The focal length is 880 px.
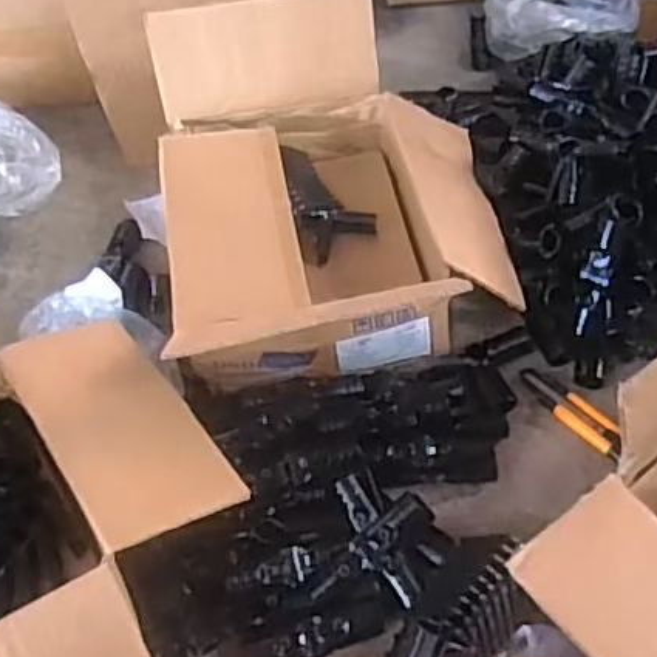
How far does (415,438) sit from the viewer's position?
877 mm

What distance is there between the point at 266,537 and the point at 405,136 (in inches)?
18.80

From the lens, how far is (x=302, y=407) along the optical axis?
2.898ft

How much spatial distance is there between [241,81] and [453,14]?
18.70 inches

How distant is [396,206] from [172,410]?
40.6 centimetres

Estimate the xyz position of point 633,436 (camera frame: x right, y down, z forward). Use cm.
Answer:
(23.9, 8.4, 70.1)

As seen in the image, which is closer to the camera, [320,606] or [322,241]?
[320,606]

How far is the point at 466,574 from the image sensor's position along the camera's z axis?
2.691ft

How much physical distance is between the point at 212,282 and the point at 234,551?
0.879 feet

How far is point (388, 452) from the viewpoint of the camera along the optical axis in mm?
872

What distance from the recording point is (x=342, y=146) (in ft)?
3.77

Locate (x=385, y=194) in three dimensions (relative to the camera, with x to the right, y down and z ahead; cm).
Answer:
(7.1, -16.7, 108.0)

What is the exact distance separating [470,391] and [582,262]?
18.4cm

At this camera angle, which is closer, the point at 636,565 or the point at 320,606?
the point at 636,565

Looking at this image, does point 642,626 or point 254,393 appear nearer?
point 642,626

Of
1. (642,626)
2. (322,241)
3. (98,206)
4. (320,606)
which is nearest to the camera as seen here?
(642,626)

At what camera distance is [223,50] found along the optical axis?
1.02 m

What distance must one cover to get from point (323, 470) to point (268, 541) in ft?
0.28

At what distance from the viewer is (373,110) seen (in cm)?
108.6

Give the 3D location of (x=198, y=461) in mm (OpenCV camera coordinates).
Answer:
(-116, 117, 788)

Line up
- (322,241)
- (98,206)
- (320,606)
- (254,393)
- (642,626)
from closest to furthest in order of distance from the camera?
(642,626)
(320,606)
(254,393)
(322,241)
(98,206)

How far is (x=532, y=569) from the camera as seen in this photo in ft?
2.28

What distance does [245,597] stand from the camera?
820 mm
